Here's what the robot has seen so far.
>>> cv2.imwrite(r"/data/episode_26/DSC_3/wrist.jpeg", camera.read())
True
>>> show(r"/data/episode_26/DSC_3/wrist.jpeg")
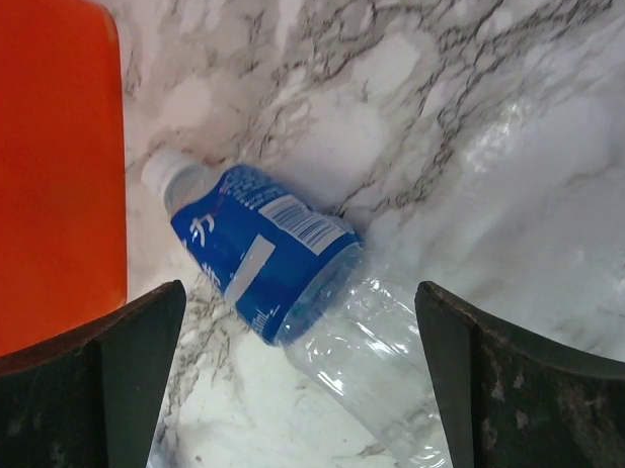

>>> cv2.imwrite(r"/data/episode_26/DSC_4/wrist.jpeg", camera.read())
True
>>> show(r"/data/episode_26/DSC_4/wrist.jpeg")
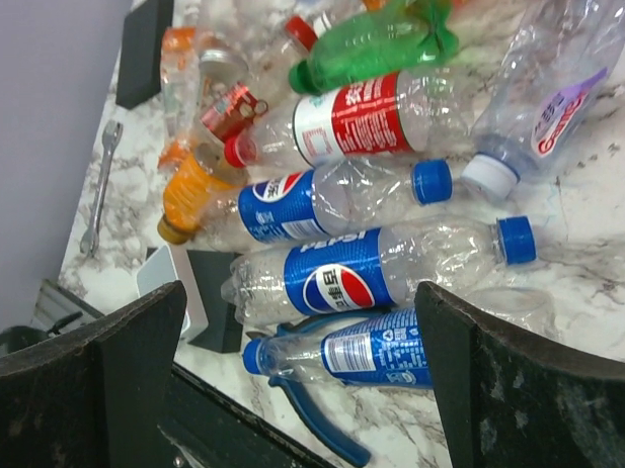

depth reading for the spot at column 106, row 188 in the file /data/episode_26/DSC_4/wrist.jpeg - 63.3 centimetres
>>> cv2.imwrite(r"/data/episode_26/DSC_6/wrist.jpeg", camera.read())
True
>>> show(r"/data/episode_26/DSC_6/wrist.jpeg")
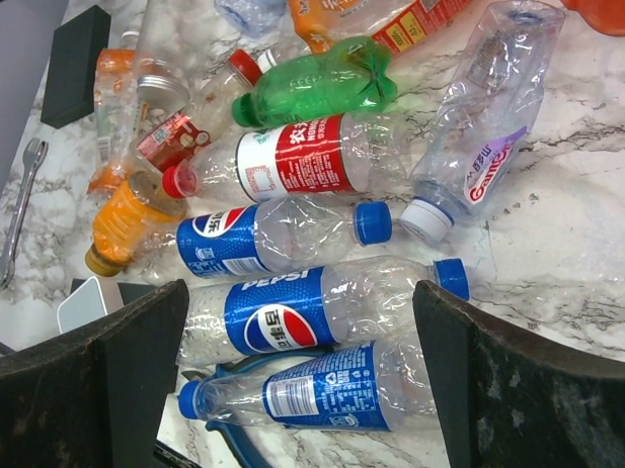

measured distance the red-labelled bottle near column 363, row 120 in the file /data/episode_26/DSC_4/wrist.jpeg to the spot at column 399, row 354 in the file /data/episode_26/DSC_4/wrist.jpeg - 16.3 centimetres
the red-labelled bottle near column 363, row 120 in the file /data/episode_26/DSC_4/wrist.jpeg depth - 28.7 centimetres
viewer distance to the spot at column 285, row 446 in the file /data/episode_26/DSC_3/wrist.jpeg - 24.5 centimetres
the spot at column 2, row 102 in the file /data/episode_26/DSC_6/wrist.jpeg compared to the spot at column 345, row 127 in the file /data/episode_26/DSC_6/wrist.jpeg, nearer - the spot at column 345, row 127 in the file /data/episode_26/DSC_6/wrist.jpeg
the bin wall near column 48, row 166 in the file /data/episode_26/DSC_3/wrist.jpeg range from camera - 23.3 centimetres
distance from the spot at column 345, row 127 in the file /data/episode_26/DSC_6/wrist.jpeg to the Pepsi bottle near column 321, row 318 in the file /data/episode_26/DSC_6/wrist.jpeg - 13.2 centimetres
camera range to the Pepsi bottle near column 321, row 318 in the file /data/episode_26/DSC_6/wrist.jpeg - 26.6 centimetres
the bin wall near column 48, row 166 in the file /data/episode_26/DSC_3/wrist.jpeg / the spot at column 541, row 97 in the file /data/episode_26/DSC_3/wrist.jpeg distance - 25.9 centimetres
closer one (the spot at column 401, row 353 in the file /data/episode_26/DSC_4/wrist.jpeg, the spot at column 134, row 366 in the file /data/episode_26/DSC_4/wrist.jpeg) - the spot at column 134, row 366 in the file /data/episode_26/DSC_4/wrist.jpeg
